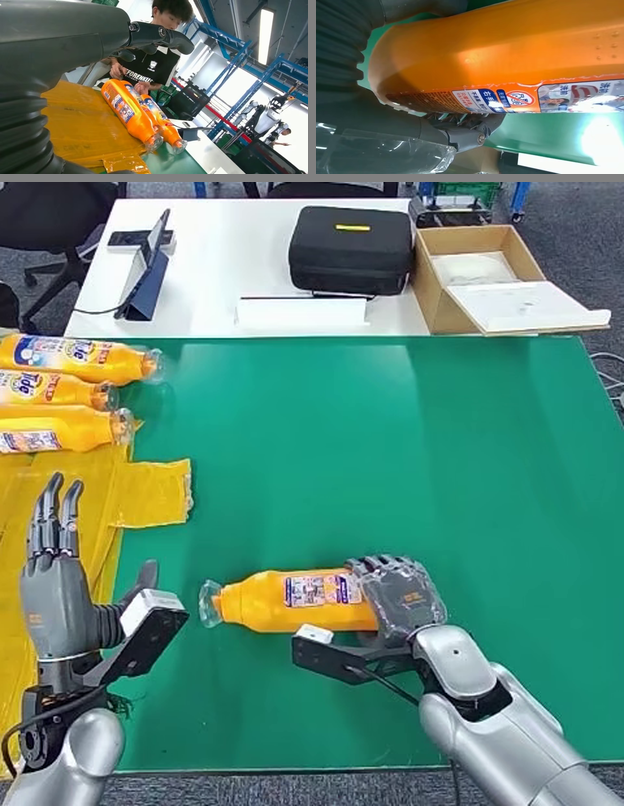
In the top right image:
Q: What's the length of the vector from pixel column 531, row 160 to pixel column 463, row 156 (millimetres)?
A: 281 mm.
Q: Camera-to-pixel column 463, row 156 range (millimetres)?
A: 687 mm.
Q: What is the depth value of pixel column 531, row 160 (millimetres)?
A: 565 mm.
